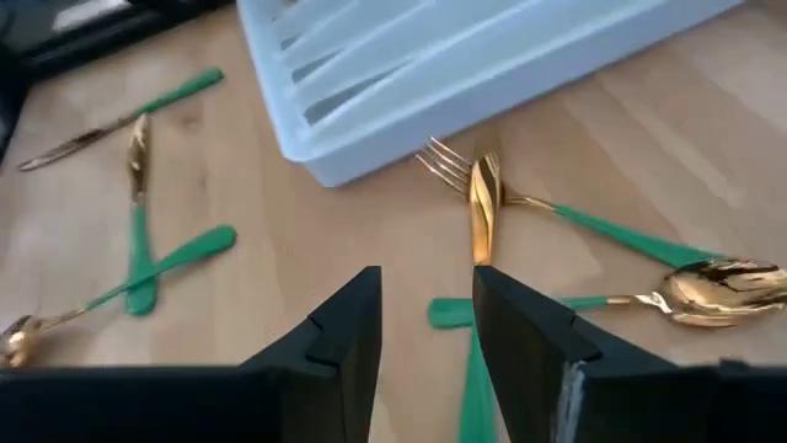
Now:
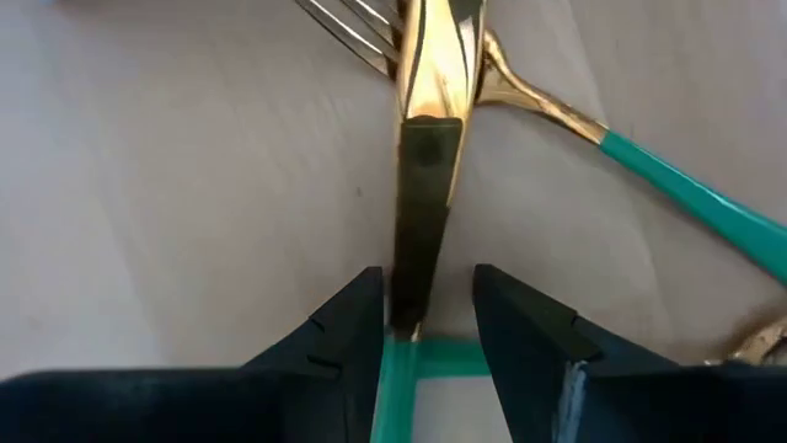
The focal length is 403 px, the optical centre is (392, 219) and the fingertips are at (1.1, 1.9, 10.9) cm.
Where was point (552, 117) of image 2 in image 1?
[533, 204]
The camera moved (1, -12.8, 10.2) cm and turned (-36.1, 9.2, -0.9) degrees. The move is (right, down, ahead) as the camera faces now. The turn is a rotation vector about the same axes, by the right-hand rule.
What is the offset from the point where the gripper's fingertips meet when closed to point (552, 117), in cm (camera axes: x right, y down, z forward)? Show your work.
Same point in image 1: (533, 204)
Lens distortion: small
With the camera's turn undone = (533, 204) rotated by (36.1, -9.2, 0.9) degrees = (491, -87)
Parallax in y = -87 − 117 = -204 px
Pixels from centre = -87 − 219 = -306 px
Depth = (focal length × move down − pixels from centre × move ahead) ÷ parallax = (403 × (-12.8) − (-306) × 10.2) ÷ (-204) = (-5158.4 − (-3121.2)) ÷ (-204) = -2037.2 ÷ (-204) = 10.0 cm
Right of the camera = (x − centre x) × depth ÷ focal length = (552 − 392) × 10.0 ÷ 403 = 4.0 cm
Down from the camera = (y − centre y) × depth ÷ focal length = (117 − 219) × 10.0 ÷ 403 = -2.5 cm
Offset = (right, down, depth) − fingertips = (4.0, -2.5, 10.0) − (1.1, 1.9, 10.9) = (2.9, -4.4, -0.9) cm
Between the fingers? no
